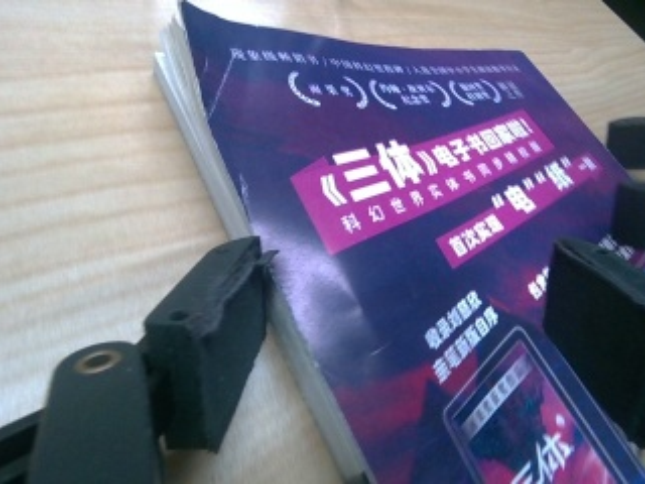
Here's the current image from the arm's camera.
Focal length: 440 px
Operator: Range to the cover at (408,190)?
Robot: Depth: 13 centimetres.
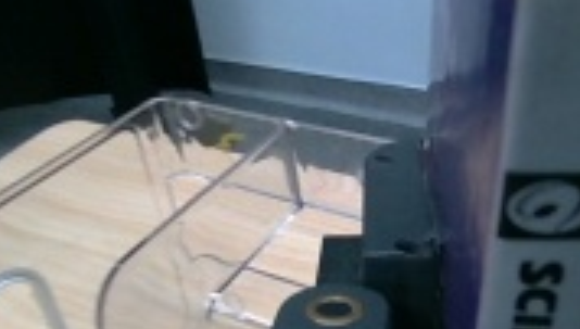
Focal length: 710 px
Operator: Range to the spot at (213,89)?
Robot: Depth: 197 centimetres.
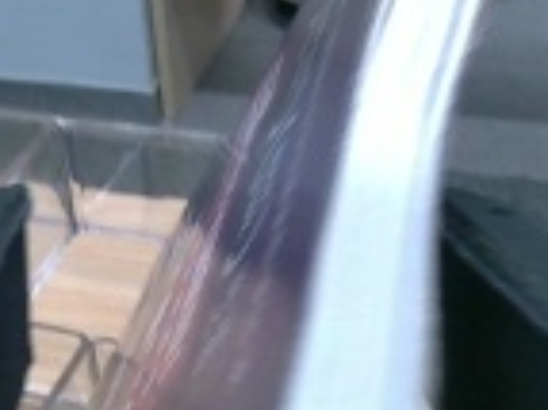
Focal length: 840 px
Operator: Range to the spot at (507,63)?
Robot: Depth: 196 centimetres.
